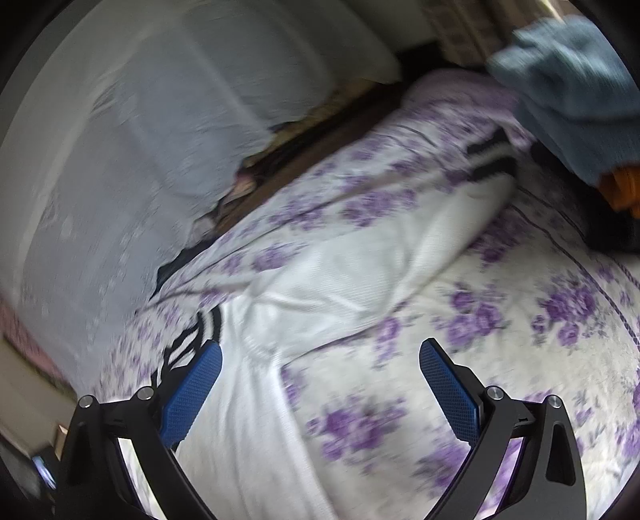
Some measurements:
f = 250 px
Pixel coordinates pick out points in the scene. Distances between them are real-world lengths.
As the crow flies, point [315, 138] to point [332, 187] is fourteen inches.
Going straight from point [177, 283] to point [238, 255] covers nine inches.
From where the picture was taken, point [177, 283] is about twenty inches away.
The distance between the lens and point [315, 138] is twenty-three inches.
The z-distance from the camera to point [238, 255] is sixteen inches.
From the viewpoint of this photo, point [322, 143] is twenty-three inches away.
